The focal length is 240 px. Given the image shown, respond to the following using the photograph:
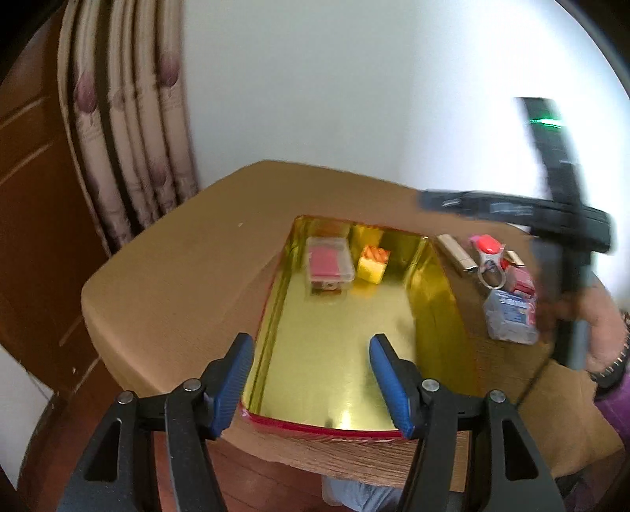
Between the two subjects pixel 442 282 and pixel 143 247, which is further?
pixel 143 247

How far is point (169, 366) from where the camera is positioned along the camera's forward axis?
20.4cm

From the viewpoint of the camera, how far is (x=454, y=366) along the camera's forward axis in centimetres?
18.5

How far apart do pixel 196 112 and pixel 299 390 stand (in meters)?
0.840

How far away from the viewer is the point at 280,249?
1.128ft

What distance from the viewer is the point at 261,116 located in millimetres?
571

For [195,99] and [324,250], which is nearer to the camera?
[324,250]

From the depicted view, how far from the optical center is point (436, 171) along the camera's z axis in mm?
500

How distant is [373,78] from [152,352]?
0.642 meters

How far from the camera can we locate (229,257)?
32.8 cm

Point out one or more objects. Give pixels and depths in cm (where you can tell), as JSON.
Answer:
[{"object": "key ring", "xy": [492, 278]}, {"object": "clear blue-white packet", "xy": [510, 315]}, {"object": "small red box", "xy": [522, 282]}, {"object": "curtain", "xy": [130, 138], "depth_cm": 51.2}, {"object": "beige tube", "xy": [453, 252], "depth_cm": 33.2}]

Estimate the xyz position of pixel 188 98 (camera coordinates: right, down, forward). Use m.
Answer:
(-0.415, -0.570, 0.585)

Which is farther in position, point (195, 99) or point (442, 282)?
point (195, 99)

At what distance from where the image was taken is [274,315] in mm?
249

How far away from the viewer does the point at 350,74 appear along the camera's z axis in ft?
1.383

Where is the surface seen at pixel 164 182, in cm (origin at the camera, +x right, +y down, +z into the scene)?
(-51.1, -29.7, 69.2)

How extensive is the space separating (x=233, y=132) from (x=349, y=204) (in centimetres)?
46.4

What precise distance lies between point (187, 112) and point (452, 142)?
2.668ft
